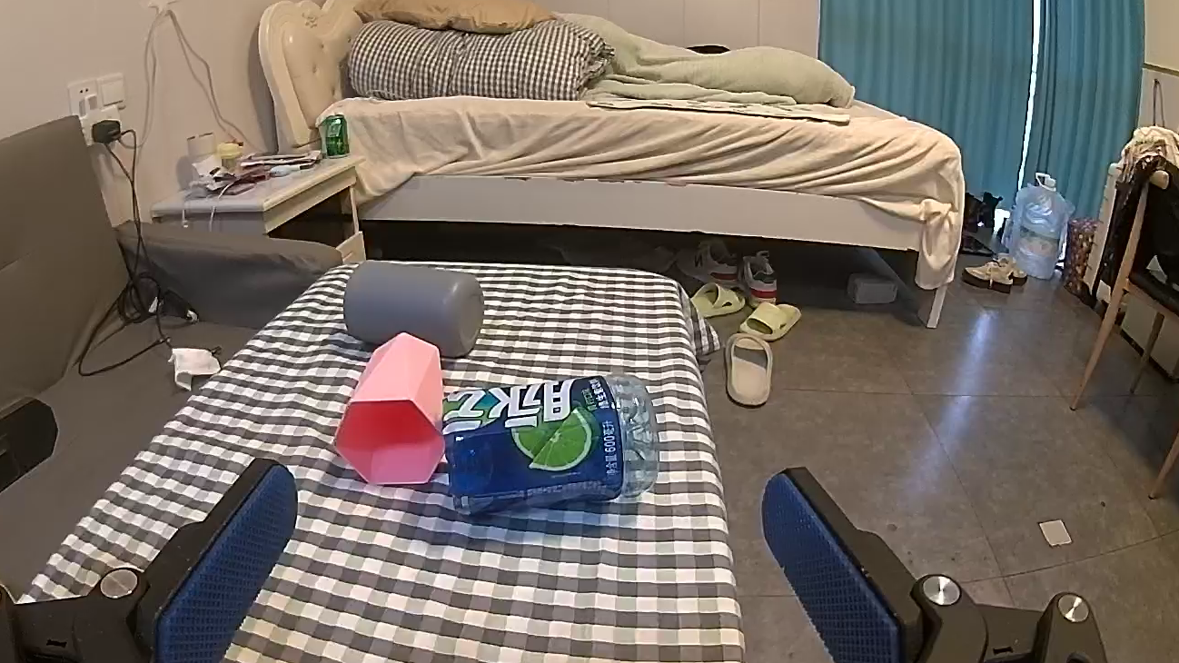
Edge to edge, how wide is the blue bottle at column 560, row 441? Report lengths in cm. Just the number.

6.6

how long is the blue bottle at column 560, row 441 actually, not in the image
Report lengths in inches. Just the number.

4.2

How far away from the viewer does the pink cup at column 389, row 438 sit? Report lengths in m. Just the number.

0.310

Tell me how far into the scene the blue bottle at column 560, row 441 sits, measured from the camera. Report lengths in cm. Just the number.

27.6

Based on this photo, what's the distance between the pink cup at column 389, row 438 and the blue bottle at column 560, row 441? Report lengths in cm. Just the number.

10.3

